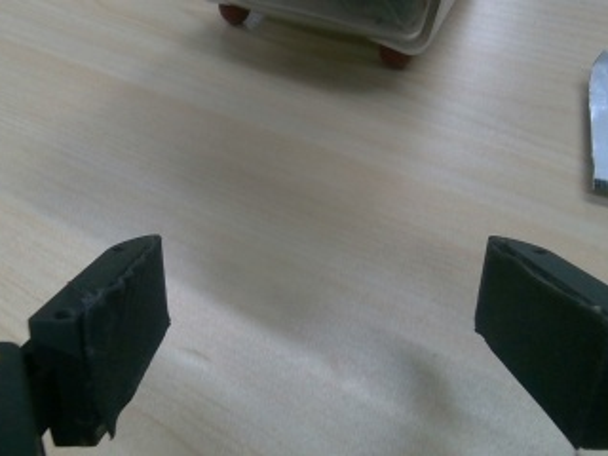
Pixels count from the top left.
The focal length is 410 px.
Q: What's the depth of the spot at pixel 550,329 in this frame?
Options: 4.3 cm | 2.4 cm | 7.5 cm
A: 7.5 cm
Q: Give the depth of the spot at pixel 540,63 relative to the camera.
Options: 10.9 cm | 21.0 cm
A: 21.0 cm
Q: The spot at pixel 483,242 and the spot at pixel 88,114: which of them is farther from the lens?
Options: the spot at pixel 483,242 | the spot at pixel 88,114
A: the spot at pixel 88,114
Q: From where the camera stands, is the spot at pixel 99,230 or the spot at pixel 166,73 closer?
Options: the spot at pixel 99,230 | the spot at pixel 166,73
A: the spot at pixel 99,230
